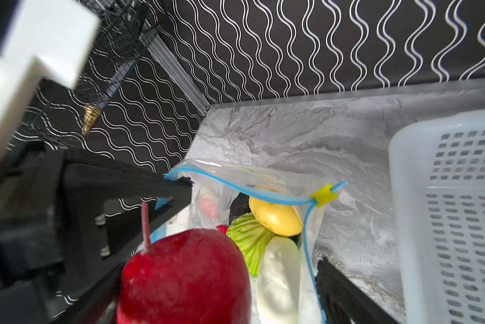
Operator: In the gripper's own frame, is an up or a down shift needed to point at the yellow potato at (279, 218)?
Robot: down
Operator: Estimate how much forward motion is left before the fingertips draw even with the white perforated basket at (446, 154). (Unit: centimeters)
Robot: 15.3 cm
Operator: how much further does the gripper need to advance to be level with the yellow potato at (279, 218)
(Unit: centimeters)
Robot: 14.4 cm
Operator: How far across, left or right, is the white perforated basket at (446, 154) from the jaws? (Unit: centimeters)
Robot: right by 28.4 cm
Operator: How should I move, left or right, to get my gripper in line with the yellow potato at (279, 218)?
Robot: right
